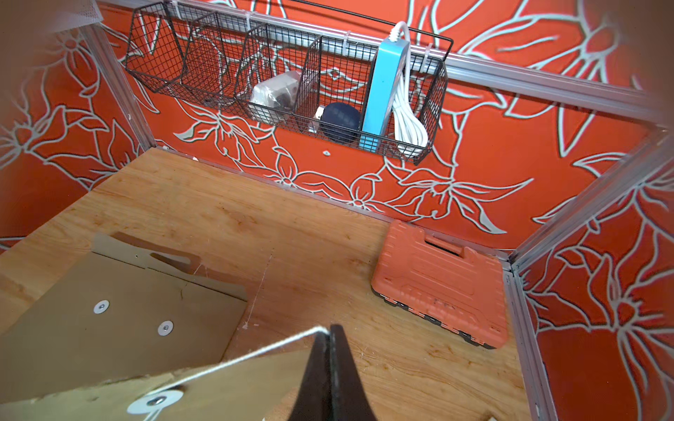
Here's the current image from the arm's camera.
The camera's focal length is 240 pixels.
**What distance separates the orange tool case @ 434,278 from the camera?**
about 52.0 cm

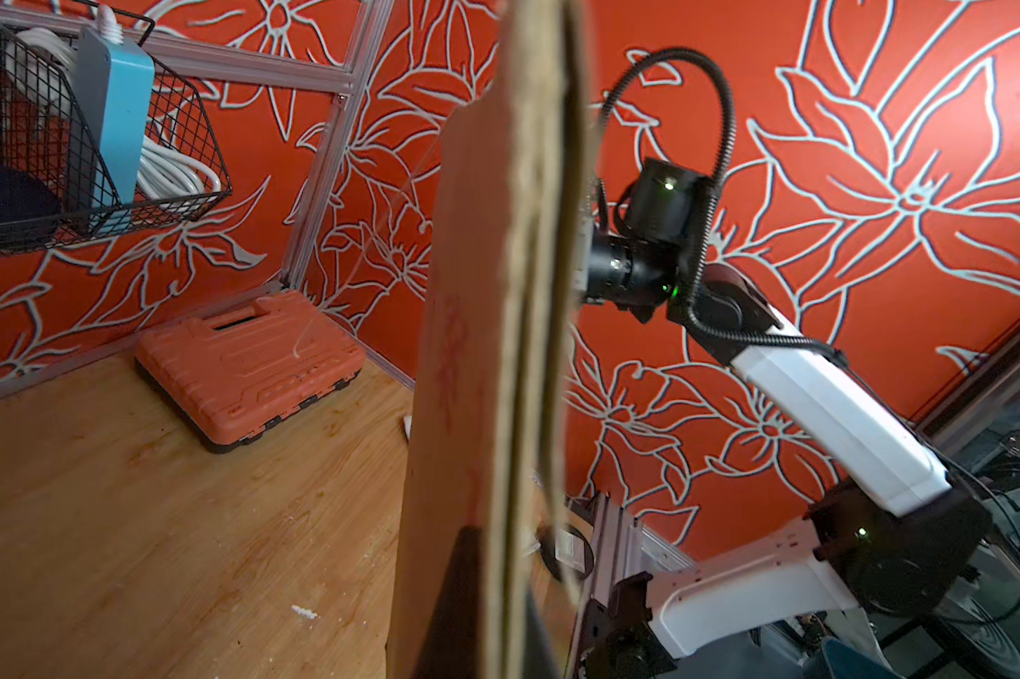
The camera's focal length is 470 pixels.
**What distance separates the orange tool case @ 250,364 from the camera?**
about 66.3 cm

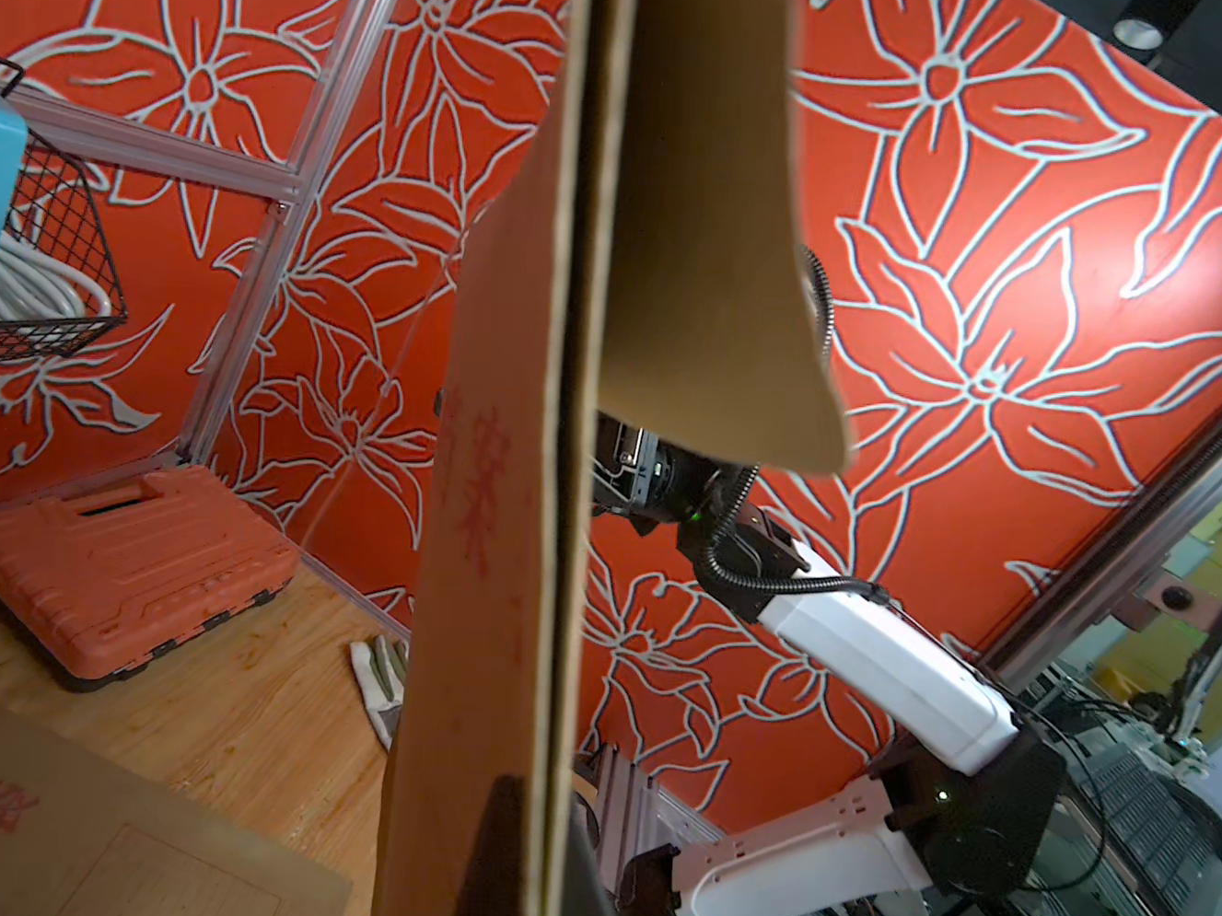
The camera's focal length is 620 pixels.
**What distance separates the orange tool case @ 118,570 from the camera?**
about 60.1 cm

